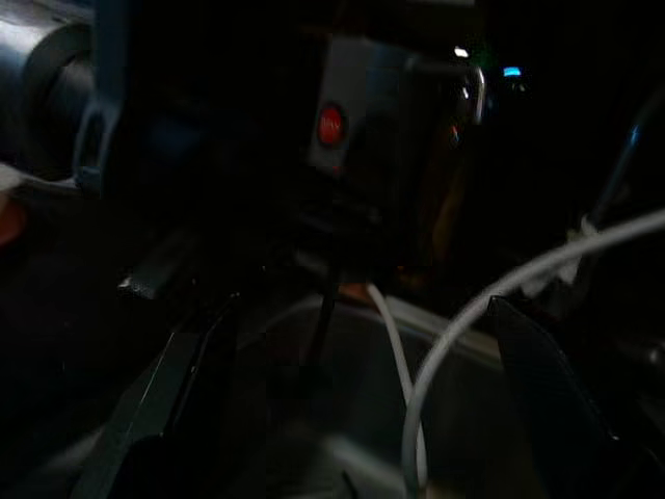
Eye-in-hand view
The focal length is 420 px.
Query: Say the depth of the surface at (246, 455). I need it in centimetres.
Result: 42.8
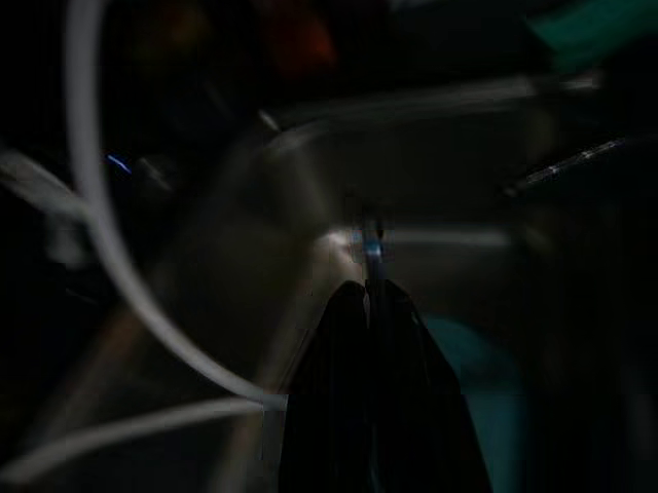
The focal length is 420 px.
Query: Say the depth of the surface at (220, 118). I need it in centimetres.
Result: 51.6
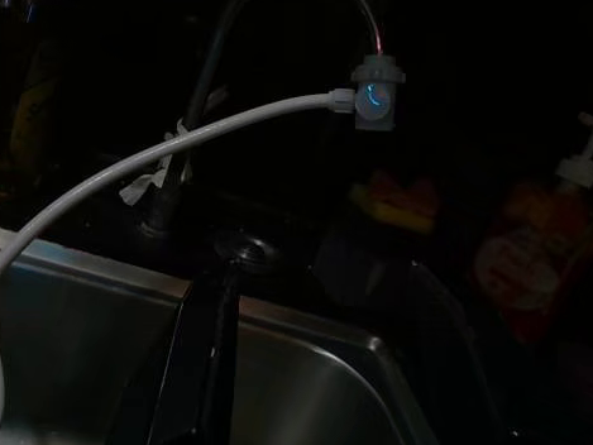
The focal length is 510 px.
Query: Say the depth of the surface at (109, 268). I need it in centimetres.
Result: 48.3
